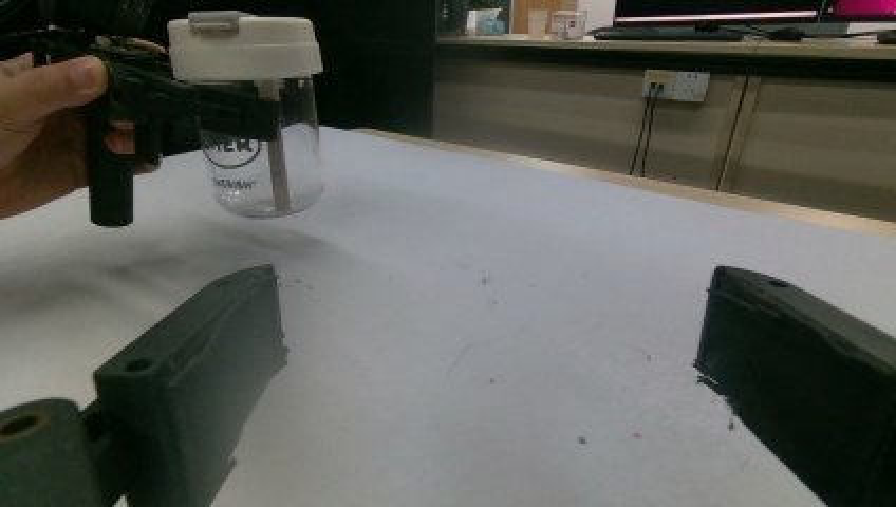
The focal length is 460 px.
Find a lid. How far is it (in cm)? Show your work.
Location: (231, 45)
Edge pixels: (172, 45), (318, 45)
Size in pixels = 318 - 172 = 146 px
True size: about 7.5 cm
Distance from the camera = focal length * true size / size in pixels = 460 * 7.5 / 146 = 23.6 cm
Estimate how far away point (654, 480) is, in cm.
16.3
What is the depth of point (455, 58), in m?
1.653
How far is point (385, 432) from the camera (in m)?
0.184
